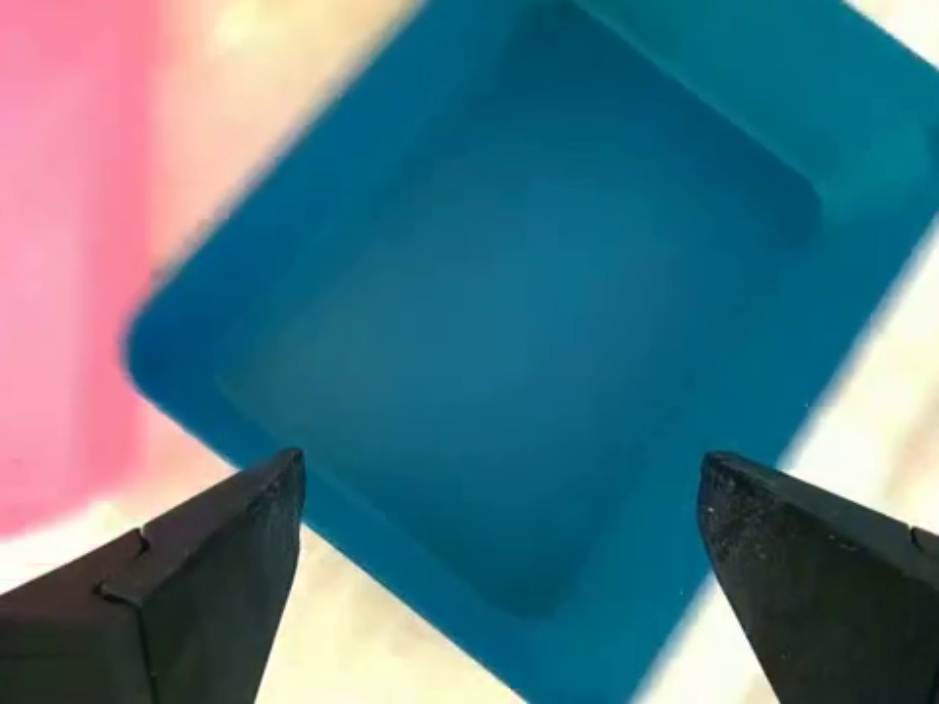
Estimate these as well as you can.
(1) How far must the arm move sideways so the gripper is aligned with the empty blue plastic bin located at (550,294) in m?
Solution: right: 0.037
(2) How much does the wrist need to advance for the fingertips to be even with the empty blue plastic bin located at (550,294) in m? Digits only.
Solution: 0.163
